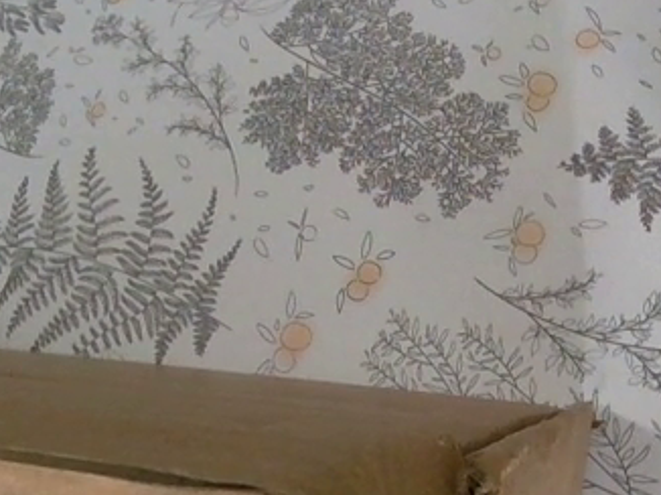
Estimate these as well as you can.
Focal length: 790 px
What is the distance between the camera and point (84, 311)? 13.6 in
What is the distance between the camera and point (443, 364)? 10.9 in
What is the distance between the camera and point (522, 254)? 11.0 in
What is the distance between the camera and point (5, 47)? 16.5 in
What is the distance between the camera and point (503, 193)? 11.4 in
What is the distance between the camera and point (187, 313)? 12.8 in
